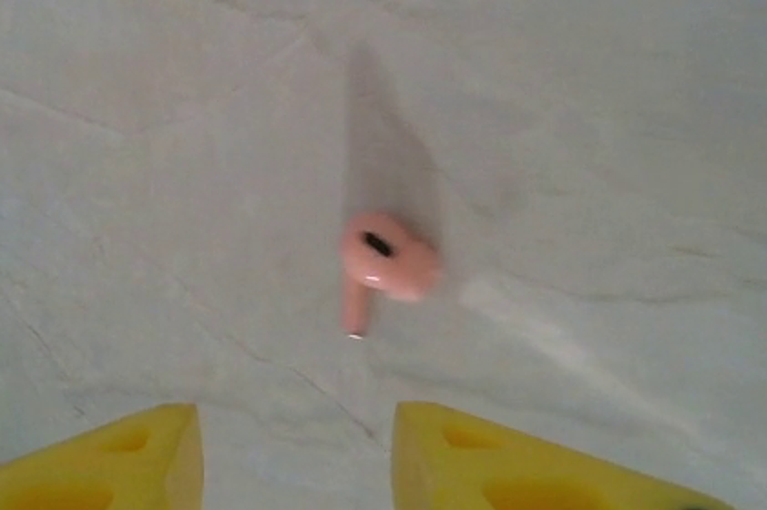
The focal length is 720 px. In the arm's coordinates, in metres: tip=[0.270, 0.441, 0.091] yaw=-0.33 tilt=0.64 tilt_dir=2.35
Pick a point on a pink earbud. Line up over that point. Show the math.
Pink earbud: at (390, 259)
Going straight down, the gripper lands at: (486, 276)
Error right in the image ≈ -0.019 m
Error up in the image ≈ 0.003 m
Image right, in the arm's axes = (cos(yaw), sin(yaw)) = (cos(-0.33), sin(-0.33)) = (0.946, -0.324)
Image up, in the arm's axes = (-sin(yaw), cos(yaw)) = (0.324, 0.946)
Move = error right * image right + error up * image up = -0.019 * (0.946, -0.324) + 0.003 * (0.324, 0.946) = (-0.017, 0.009) m
New position = tip + move = (0.270, 0.441) + (-0.017, 0.009) = (0.253, 0.450) m
Length of the move = sqrt((-0.017)^2 + 0.009^2) = 0.019 m
Already lined up (within 0.02 m)? 0.019 < 0.02, so yes
